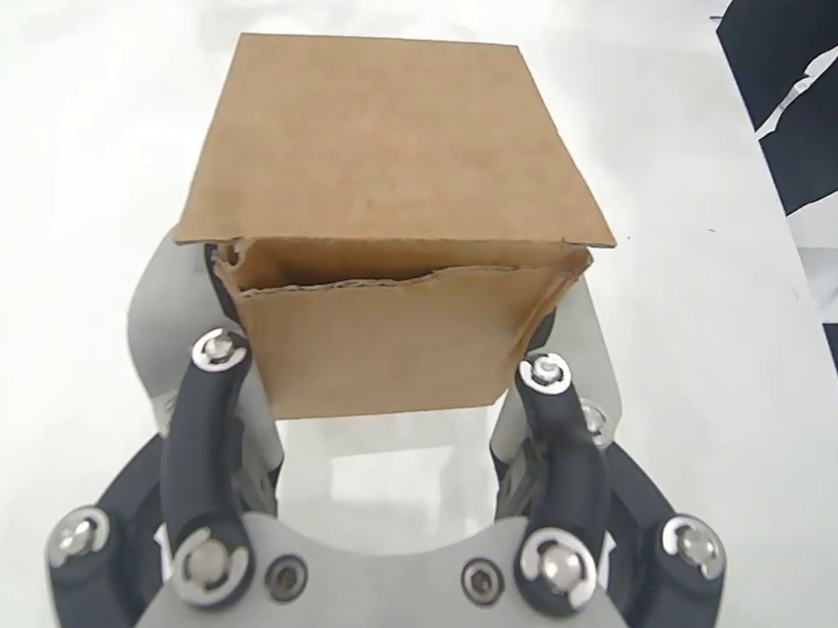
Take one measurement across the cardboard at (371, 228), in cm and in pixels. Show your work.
True span ≈ 8.7 cm
Edges: (179, 222), (612, 237)
Span in pixels = sqrt((612 - 179)^2 + (237 - 222)^2) = 433 px
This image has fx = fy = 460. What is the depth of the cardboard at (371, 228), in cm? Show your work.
Distance from the camera = focal length * true span / span in pixels = 460 * 8.7 / 433 = 9.2 cm
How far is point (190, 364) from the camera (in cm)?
8.4
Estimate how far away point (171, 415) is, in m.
0.08
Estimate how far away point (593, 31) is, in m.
0.35
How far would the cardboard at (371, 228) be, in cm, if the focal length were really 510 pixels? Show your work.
Distance from the camera = focal length * true span / span in pixels = 510 * 8.7 / 433 = 10.2 cm
